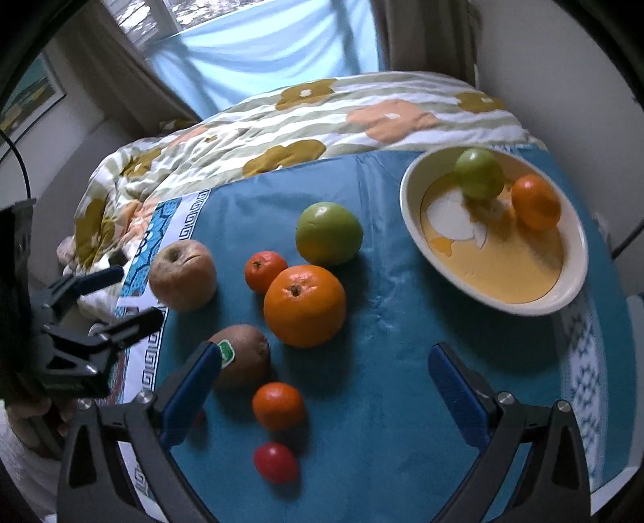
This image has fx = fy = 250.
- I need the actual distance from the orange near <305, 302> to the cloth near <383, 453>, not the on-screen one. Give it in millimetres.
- 121 mm
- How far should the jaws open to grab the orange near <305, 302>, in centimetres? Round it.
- 6 cm
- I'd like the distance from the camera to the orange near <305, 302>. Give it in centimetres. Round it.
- 16 cm
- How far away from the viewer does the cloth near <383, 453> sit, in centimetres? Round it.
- 13 cm
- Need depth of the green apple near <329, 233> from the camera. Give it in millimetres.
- 184 mm
